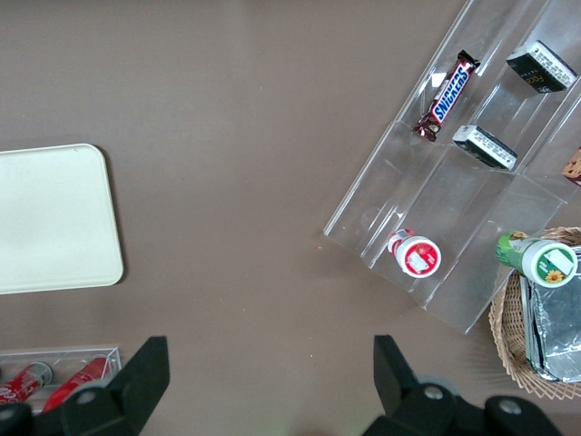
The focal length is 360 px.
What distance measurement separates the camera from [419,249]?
43.4 cm

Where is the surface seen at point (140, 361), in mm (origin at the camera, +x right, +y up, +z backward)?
(-51, -49, -120)

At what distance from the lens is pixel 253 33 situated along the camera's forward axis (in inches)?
22.87

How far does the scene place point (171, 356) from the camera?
68.4cm

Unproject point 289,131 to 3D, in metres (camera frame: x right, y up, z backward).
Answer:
(-0.012, 0.141, -0.603)

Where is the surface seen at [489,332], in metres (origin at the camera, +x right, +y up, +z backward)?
(0.342, -0.208, -0.641)

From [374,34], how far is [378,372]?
56.7cm

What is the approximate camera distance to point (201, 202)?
62.5cm

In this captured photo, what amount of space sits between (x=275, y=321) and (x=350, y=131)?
14.20 inches

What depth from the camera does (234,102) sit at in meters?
0.598

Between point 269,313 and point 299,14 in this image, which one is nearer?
point 299,14

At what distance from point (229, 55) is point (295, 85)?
0.117 metres

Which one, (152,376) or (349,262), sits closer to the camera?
(152,376)

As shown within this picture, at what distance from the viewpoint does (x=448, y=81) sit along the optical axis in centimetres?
50.2

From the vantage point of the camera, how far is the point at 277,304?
64.9 cm

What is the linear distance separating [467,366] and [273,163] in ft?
1.648

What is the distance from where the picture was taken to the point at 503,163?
0.473m

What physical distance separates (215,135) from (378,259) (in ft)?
1.127

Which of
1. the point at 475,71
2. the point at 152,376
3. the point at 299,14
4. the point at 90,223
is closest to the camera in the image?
the point at 152,376

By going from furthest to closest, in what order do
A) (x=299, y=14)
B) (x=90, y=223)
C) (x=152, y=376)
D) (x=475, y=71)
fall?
(x=90, y=223) > (x=299, y=14) > (x=475, y=71) > (x=152, y=376)

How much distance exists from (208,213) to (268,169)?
5.14 inches

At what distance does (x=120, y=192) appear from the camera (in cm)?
62.9

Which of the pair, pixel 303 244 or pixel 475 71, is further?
pixel 303 244
